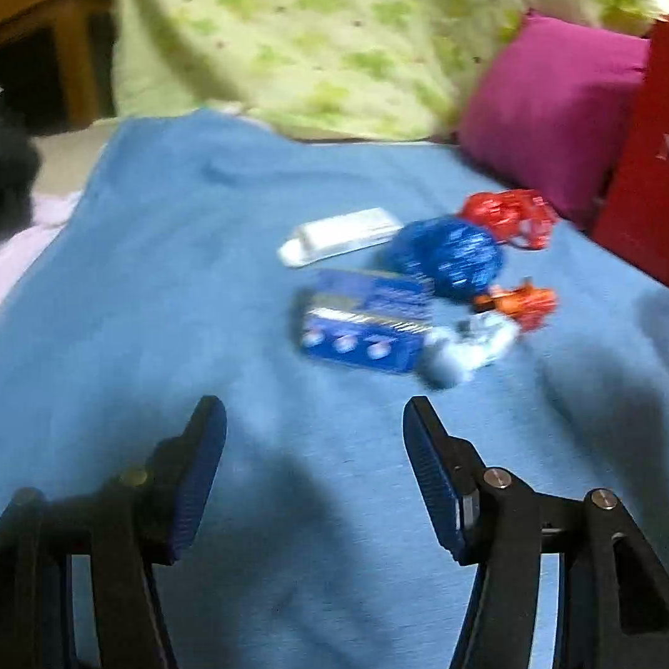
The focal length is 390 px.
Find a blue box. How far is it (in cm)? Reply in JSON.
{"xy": [359, 318], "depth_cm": 26.4}
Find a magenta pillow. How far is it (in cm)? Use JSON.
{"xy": [547, 117], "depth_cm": 43.7}
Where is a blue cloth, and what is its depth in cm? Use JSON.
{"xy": [317, 575], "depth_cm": 16.6}
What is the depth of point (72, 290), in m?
0.359
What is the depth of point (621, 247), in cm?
38.7
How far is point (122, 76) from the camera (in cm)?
83.6
